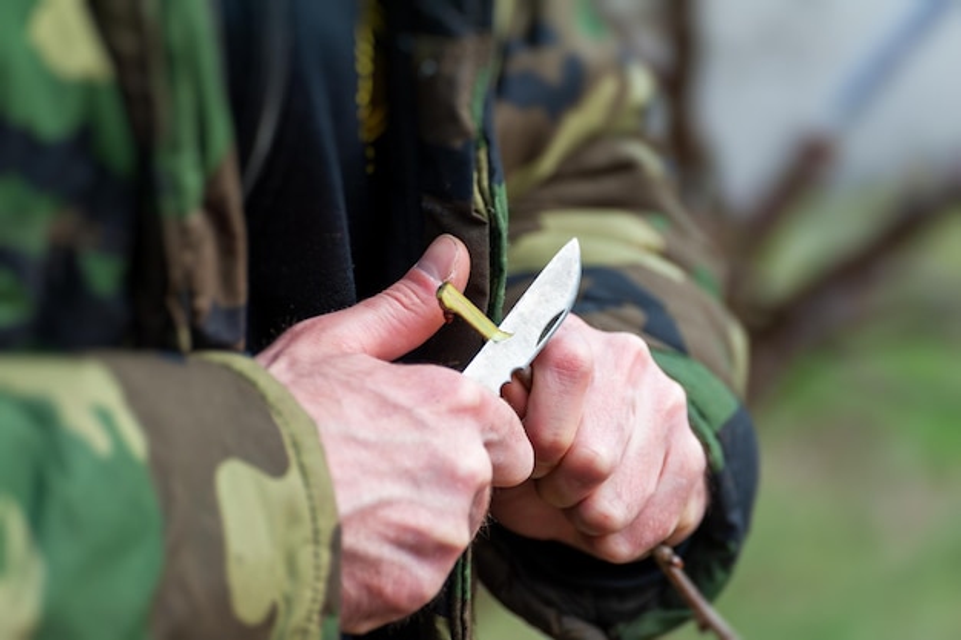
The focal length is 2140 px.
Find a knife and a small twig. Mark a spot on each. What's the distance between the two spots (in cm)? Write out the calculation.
Knife: at (530, 321), depth ≈ 74.5 cm
Small twig: at (468, 312), depth ≈ 72.3 cm
Offset across the image ≈ 2.2 cm
Depth offset = 74.5 - 72.3 = 2.2 cm
Distance = sqrt(offset across the image^2 + depth offset^2) = sqrt(2.2^2 + 2.2^2) = 3.1 cm
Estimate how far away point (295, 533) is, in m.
0.631
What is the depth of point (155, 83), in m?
0.610
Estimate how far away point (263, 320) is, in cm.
74.0
